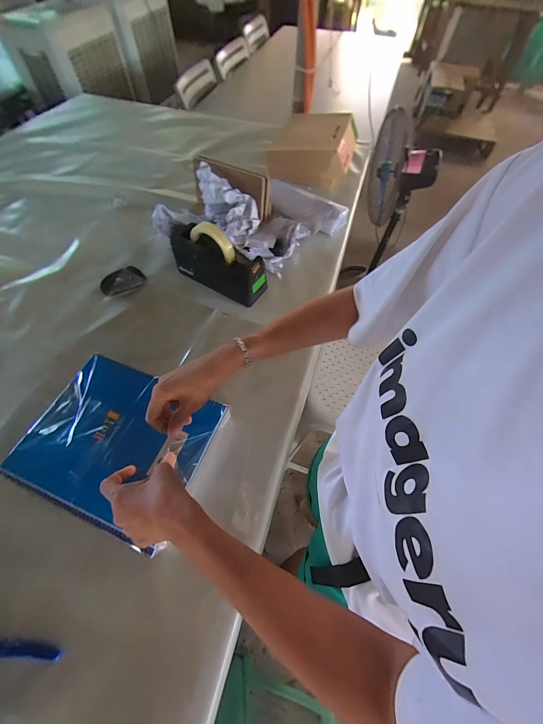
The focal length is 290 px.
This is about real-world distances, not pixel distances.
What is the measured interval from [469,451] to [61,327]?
67.1 cm

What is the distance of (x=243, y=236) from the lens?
2.188 feet

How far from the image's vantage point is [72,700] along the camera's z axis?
0.318 metres

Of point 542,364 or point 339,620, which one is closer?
point 542,364

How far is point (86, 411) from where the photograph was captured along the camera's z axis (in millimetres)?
428

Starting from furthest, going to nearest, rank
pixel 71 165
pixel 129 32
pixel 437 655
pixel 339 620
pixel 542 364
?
pixel 129 32 > pixel 71 165 > pixel 339 620 > pixel 437 655 > pixel 542 364

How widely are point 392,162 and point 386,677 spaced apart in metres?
1.356

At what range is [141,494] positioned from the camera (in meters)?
0.321

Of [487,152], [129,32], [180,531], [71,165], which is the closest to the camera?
[180,531]

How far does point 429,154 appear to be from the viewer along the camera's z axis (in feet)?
3.326

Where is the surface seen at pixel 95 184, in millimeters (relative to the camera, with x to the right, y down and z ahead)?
(-482, -487, 784)

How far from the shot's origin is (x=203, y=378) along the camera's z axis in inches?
14.40

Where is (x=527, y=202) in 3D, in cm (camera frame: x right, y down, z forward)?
(15.9, -9.9, 17.7)

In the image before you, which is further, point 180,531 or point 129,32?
point 129,32

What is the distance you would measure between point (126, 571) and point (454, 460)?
16.35 inches

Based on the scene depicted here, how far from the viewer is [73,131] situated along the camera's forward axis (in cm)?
94.9

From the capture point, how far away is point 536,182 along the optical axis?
0.175 m

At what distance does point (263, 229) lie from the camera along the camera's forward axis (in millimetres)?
703

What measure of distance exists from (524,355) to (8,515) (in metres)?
0.597

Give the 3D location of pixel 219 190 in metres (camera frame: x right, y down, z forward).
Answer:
(-0.116, -0.382, 0.637)

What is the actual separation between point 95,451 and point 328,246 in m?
0.651

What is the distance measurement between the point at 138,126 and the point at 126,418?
110.0 cm
